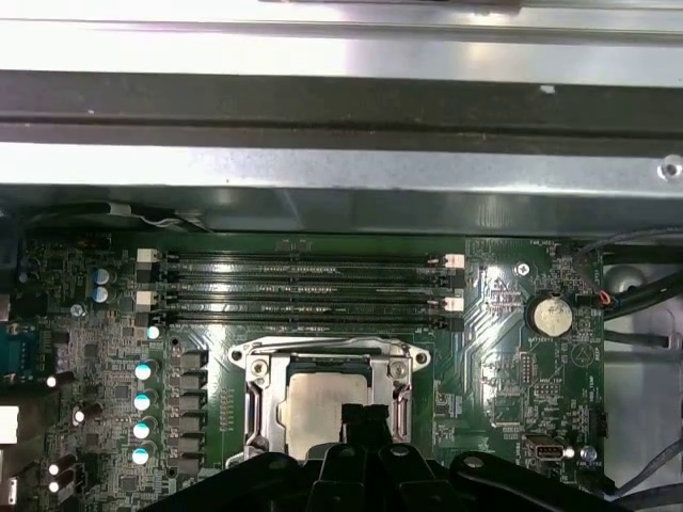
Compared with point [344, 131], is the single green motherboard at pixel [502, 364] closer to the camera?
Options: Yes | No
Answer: No
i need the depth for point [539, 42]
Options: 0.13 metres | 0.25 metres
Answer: 0.25 metres
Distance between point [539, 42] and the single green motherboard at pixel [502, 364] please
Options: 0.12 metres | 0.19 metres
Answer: 0.19 metres
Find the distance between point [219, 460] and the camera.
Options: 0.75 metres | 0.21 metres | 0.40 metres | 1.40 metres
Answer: 0.21 metres
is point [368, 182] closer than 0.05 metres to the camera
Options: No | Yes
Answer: No
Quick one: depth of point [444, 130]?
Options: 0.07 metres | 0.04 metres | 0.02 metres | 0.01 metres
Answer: 0.07 metres
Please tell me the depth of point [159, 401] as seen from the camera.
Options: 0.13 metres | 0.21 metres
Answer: 0.21 metres
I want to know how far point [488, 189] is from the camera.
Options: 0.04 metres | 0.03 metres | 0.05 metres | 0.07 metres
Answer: 0.07 metres
